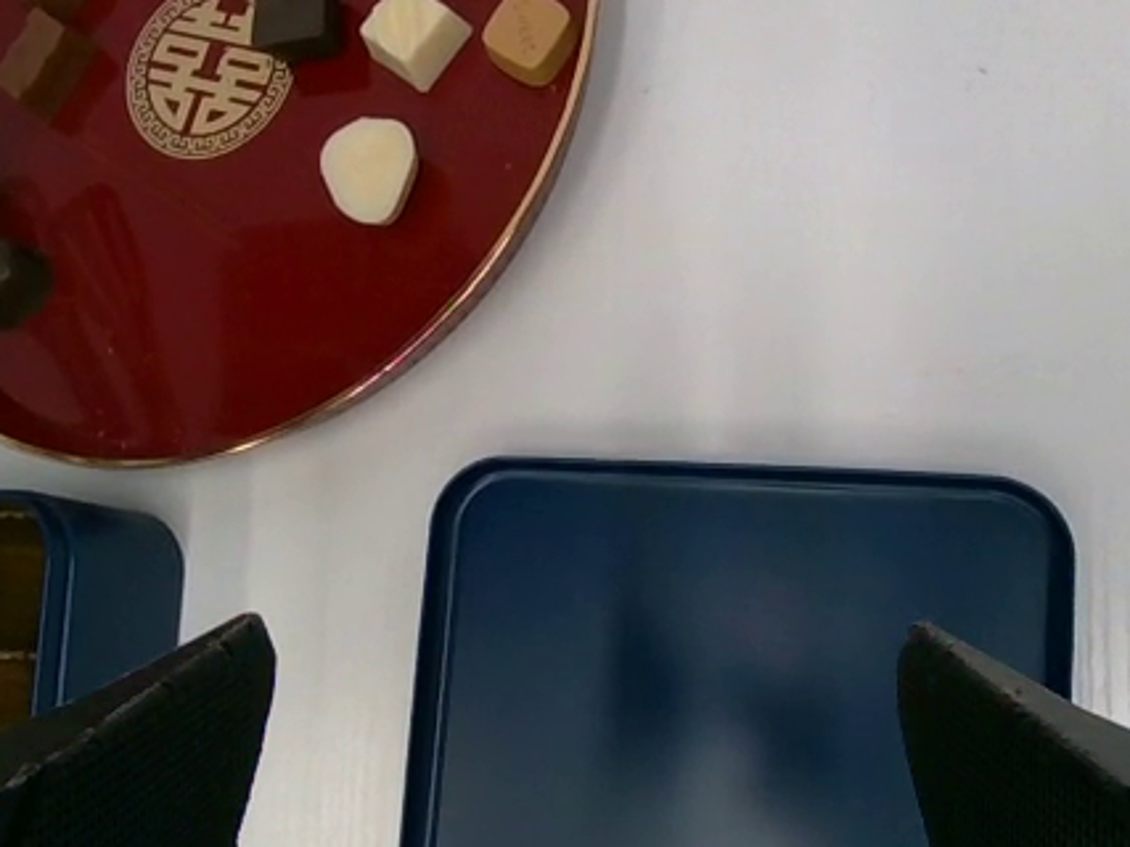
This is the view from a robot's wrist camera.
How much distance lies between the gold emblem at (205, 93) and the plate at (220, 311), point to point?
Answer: 3.3 inches.
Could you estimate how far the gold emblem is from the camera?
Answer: 14.6 inches.
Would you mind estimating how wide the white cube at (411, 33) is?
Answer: 1.1 inches.
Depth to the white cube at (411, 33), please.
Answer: 13.2 inches.
